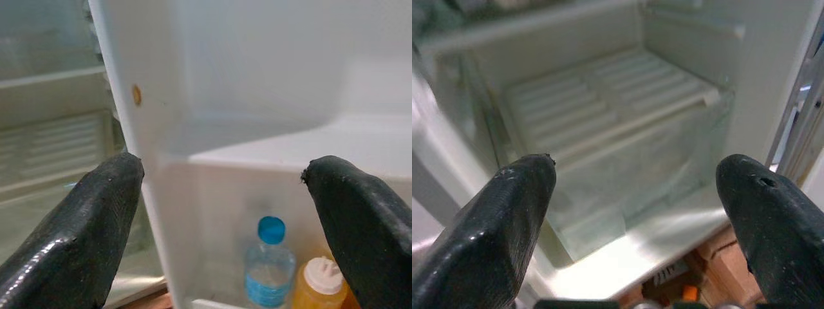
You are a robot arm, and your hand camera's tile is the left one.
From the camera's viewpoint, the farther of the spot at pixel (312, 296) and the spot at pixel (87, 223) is the spot at pixel (312, 296).
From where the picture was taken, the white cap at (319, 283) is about 25 centimeters away.
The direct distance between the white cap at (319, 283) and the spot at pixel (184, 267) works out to 13 centimeters.
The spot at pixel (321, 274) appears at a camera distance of 25 centimeters.
